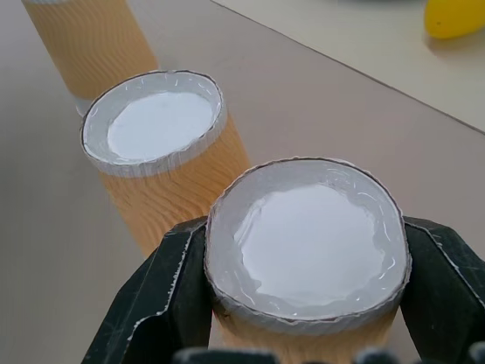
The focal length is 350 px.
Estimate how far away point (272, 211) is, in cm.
9.3
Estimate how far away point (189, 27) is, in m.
0.36
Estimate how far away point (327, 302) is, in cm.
7.4
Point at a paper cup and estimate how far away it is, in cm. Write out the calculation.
Pixel: (162, 142)
Edges: (105, 186), (227, 114)
Apparent size = √((227 - 105)² + (186 - 114)²) = 142 px
Actual size ≈ 5.2 cm
Depth = focal length × actual size / apparent size = 350 × 5.2 / 142 = 12.8 cm
